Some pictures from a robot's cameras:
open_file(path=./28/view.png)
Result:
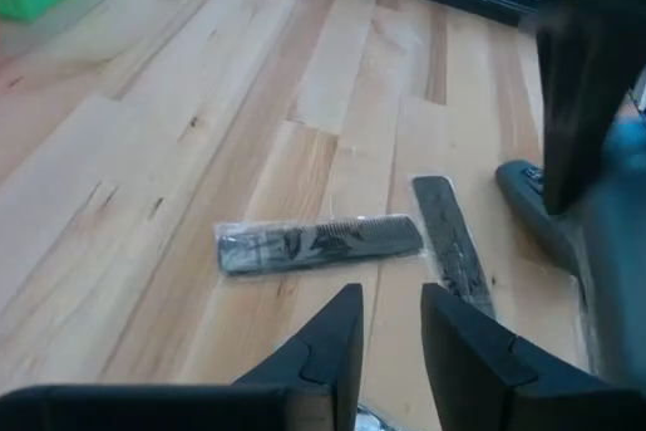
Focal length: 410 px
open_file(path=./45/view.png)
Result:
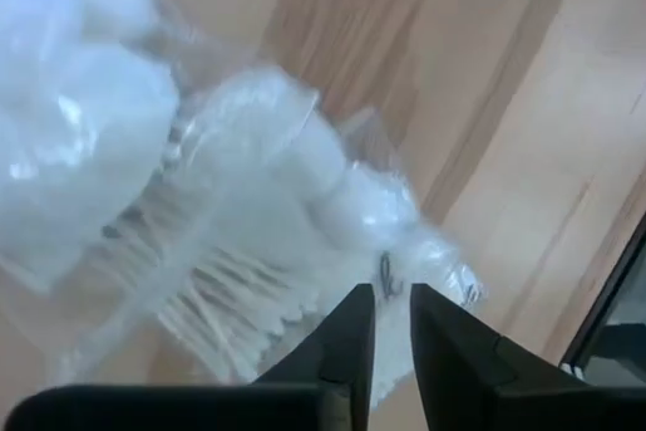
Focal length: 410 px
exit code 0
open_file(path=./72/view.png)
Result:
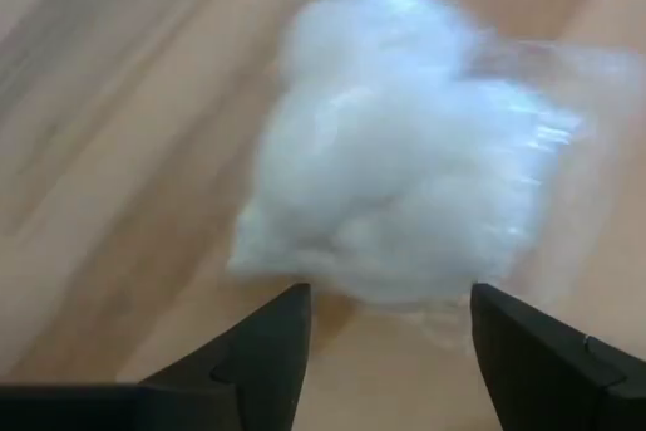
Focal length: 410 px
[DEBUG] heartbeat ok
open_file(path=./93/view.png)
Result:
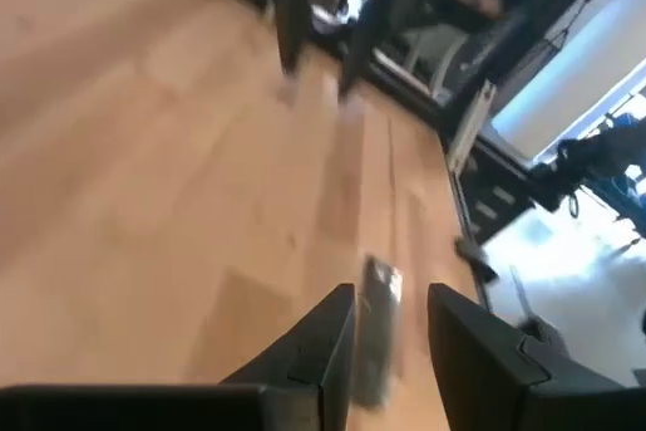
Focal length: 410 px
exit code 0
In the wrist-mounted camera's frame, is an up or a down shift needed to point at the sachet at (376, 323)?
Move the hand down.

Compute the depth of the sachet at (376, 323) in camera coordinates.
Close to 291 mm.

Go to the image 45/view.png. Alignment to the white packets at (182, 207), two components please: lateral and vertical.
63 mm to the left and 19 mm up, then it's aligned.

